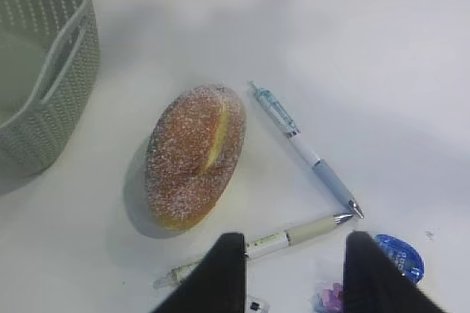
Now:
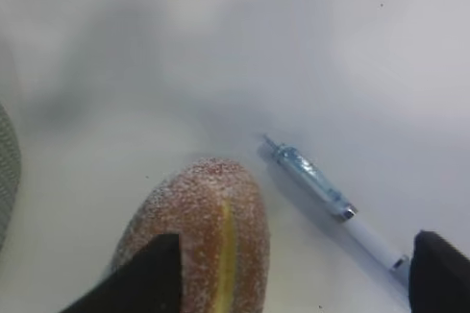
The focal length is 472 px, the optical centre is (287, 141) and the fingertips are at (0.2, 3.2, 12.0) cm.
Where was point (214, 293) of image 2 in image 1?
[212, 144]
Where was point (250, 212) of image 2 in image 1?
[237, 110]
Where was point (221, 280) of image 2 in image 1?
[216, 138]
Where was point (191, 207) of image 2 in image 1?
[206, 100]
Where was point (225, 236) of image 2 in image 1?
[222, 117]
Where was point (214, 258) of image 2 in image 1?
[214, 126]
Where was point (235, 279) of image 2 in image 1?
[224, 138]
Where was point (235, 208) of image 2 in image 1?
[230, 106]
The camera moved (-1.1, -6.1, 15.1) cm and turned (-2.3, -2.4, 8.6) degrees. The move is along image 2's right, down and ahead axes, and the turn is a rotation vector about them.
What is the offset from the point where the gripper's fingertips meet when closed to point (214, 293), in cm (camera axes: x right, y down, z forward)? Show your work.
Match in image 1: (212, 144)
Lens distortion: small
Corrected for the turn = (212, 144) rotated by (2.3, 2.4, -8.6) degrees = (232, 135)
Disparity in y = 135 − 293 = -158 px
Pixels from centre = 135 − 141 = -6 px
Depth = (focal length × move down − pixels from centre × move ahead) ÷ disparity = (472 × (-6.1) − (-6) × 15.1) ÷ (-158) = (-2879.2 − (-90.6)) ÷ (-158) = -2788.6 ÷ (-158) = 17.6 cm
Right of the camera = (x − centre x) × depth ÷ focal length = (214 − 287) × 17.6 ÷ 472 = -2.7 cm
Down from the camera = (y − centre y) × depth ÷ focal length = (293 − 141) × 17.6 ÷ 472 = 5.7 cm
From the fingertips = (right, down, depth) − fingertips = (-2.7, 5.7, 17.6) − (0.2, 3.2, 12.0) = (-2.9, 2.5, 5.6) cm
Between the fingers? no
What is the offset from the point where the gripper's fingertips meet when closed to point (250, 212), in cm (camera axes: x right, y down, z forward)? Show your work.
Match in image 1: (237, 110)
Lens distortion: small
Corrected for the turn = (237, 110) rotated by (2.3, 2.4, -8.6) degrees = (251, 97)
Disparity in y = 97 − 212 = -115 px
Pixels from centre = 97 − 141 = -44 px
Depth = (focal length × move down − pixels from centre × move ahead) ÷ disparity = (472 × (-6.1) − (-44) × 15.1) ÷ (-115) = (-2879.2 − (-664.4)) ÷ (-115) = -2214.8 ÷ (-115) = 19.3 cm
Right of the camera = (x − centre x) × depth ÷ focal length = (250 − 287) × 19.3 ÷ 472 = -1.5 cm
Down from the camera = (y − centre y) × depth ÷ focal length = (212 − 141) × 19.3 ÷ 472 = 2.9 cm
From the fingertips = (right, down, depth) − fingertips = (-1.5, 2.9, 19.3) − (0.2, 3.2, 12.0) = (-1.7, -0.3, 7.3) cm
Between the fingers? no
